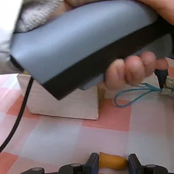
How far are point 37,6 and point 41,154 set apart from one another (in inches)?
5.76

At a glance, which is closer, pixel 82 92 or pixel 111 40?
pixel 111 40

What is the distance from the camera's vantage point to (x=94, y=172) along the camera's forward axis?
102 mm

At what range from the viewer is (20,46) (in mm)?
77

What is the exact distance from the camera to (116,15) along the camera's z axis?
9.1cm

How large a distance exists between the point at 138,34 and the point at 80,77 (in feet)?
0.146

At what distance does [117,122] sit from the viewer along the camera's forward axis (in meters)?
0.202

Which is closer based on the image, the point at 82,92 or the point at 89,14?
the point at 89,14

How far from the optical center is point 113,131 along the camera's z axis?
0.191 metres

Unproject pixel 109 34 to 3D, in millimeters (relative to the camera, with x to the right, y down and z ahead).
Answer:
(11, -28, 93)

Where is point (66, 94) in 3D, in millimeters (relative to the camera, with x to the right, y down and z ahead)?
(-11, 4, 95)

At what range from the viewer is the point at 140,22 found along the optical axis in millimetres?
100

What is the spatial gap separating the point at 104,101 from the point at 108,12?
158mm

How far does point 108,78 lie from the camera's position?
0.106 meters

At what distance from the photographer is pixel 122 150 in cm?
17.0

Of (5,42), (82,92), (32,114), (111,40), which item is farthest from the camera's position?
(32,114)

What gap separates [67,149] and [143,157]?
7.8 cm

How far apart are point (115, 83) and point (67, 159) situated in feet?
0.326

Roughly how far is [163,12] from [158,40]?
26 mm

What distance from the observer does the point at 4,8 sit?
0.069 metres

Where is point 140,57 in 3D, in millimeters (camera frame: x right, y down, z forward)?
(35, -20, 114)

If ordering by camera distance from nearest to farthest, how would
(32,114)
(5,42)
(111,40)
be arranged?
(5,42) < (111,40) < (32,114)

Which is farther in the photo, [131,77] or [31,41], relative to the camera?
[131,77]
